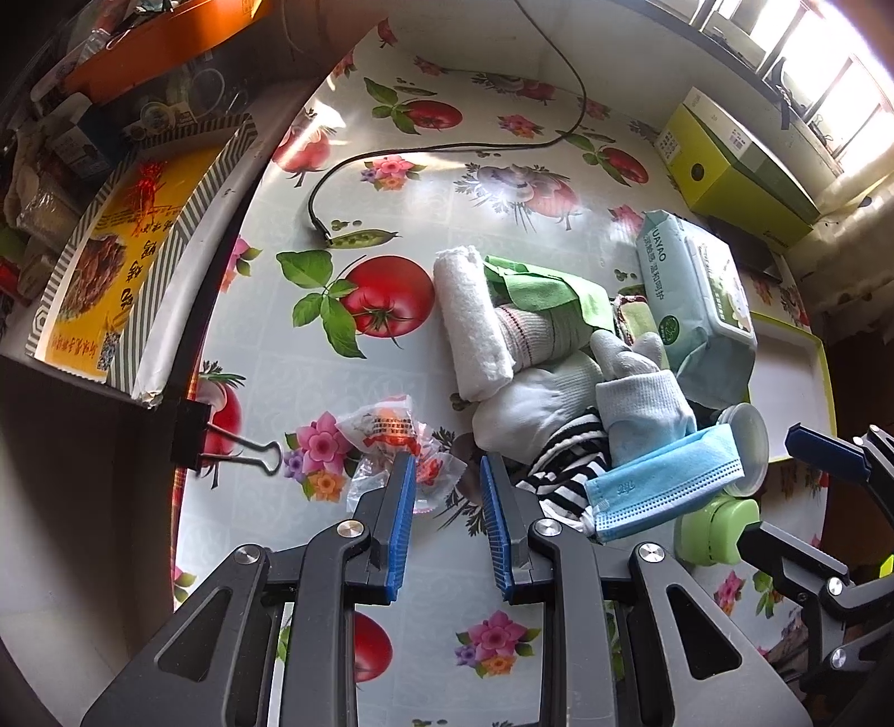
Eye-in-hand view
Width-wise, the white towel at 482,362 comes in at 3.3 cm.
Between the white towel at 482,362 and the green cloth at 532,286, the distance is 5.7 cm.
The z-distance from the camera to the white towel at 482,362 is 19.4 cm.
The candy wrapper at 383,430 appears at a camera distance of 18.9 cm.
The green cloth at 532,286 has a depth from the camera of 20.1 cm.
